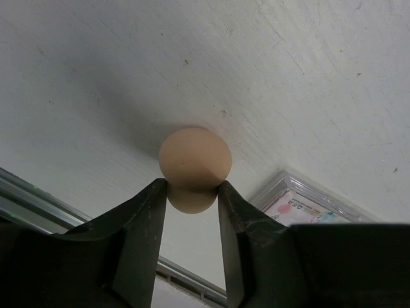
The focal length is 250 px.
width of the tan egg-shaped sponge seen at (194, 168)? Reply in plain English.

A grasp on the tan egg-shaped sponge seen at (194, 168) requires a jaw opening of about 3.7 cm.

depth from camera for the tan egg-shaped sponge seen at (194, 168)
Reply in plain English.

The tan egg-shaped sponge seen at (194, 168) lies at roughly 12.7 cm from the camera.

